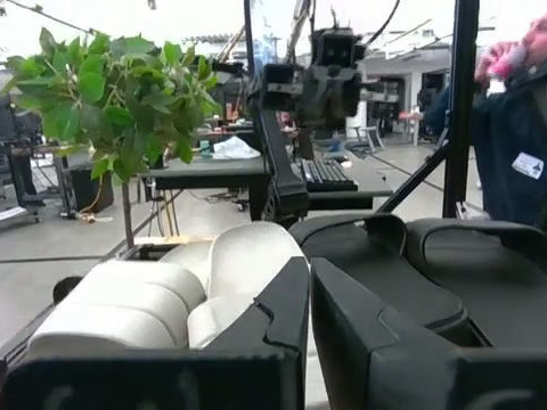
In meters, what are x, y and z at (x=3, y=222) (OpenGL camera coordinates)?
(-2.330, -0.153, -3.162)

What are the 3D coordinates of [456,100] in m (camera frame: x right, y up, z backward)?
(0.359, 0.205, -0.721)

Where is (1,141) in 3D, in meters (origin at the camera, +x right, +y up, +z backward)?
(-2.371, 0.551, -3.197)

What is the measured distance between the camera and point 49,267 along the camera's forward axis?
2.46m

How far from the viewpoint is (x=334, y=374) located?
3.03 inches

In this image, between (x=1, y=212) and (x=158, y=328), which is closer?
(x=158, y=328)

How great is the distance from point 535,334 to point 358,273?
0.12 metres

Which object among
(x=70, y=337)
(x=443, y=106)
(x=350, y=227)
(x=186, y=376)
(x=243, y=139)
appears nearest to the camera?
(x=186, y=376)

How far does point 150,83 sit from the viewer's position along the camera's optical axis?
0.45 metres

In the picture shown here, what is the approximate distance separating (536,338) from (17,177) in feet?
13.33

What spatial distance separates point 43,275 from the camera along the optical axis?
7.747 ft

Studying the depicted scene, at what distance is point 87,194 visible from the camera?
3551mm

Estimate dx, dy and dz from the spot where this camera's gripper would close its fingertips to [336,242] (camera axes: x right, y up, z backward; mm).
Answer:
(51, -16, -251)

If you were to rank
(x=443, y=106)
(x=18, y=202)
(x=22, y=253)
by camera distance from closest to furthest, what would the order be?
(x=443, y=106)
(x=22, y=253)
(x=18, y=202)

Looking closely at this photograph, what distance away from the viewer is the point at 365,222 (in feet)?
1.27

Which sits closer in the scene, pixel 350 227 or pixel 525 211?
pixel 350 227

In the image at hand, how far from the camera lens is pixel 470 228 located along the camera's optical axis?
1.110 ft

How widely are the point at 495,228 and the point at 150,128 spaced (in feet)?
1.28

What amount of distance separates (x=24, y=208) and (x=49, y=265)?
1195 millimetres

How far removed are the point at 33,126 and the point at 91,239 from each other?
4.434 feet

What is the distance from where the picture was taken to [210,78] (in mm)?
505

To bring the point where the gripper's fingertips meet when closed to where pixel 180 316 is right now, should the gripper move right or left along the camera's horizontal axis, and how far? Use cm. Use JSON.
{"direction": "left", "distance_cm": 7.5}

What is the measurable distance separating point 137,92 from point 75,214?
3.47 m

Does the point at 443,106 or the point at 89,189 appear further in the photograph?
the point at 89,189

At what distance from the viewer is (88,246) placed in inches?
108.91

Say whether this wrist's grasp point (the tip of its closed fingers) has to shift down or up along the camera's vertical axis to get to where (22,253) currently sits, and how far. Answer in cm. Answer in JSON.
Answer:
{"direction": "down", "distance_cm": 33.6}

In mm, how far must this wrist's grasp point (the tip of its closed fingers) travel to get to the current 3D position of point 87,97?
396
